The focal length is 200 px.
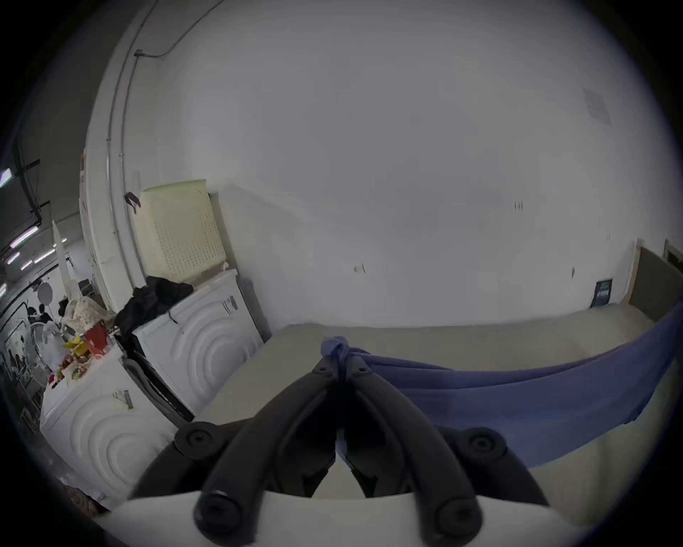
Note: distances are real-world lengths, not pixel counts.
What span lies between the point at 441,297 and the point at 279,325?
0.87 m

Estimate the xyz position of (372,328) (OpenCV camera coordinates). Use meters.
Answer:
(0.132, 0.237, 0.855)

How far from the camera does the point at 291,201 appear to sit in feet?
2.63

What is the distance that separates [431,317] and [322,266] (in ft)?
1.69

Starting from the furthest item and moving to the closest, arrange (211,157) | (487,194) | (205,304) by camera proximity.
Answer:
(211,157)
(205,304)
(487,194)

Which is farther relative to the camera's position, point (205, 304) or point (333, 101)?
point (205, 304)

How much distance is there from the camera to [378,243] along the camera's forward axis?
74.9cm

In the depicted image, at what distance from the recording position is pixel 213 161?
849 millimetres

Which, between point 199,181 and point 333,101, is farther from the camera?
point 199,181

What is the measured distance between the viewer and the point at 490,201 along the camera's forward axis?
544 mm

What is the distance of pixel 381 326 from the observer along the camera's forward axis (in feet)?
2.90

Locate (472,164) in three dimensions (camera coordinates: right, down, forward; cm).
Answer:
(44.0, -37.0, 52.1)

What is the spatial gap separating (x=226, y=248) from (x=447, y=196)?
1114 mm

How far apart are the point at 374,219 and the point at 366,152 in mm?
250

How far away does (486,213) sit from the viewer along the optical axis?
566mm

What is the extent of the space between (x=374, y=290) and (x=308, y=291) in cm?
31.6

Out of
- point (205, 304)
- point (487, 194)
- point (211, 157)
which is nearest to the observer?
point (487, 194)

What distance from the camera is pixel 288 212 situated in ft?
2.70

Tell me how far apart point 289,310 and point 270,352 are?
0.29m

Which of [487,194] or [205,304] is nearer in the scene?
[487,194]

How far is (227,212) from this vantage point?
3.091 ft

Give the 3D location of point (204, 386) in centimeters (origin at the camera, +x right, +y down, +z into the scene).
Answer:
(-58.0, 47.2, 63.9)

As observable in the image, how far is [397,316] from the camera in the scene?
2.735ft
